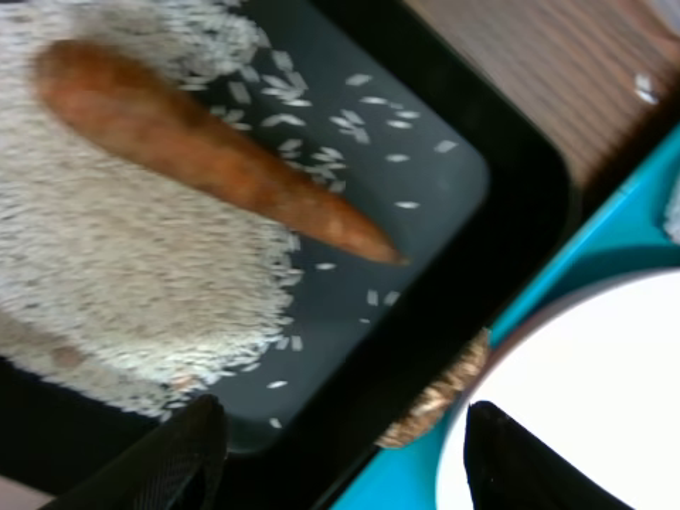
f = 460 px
[INFO] approach-axis distance from the gripper tips to the teal tray seen at 618,245 (centimetres): 9.8
[INFO] the teal tray seen at 618,245 lateral displacement from the fingertips (centimetres): right: 11.0
[INFO] the black tray seen at 485,228 side relative to gripper (left/right): right
[INFO] the black tray seen at 485,228 along-axis distance ahead of gripper (centimetres): 9.5
[INFO] wrist image vertical delta from the tool axis to the black tray seen at 485,228 (centimetres): up: 0.3
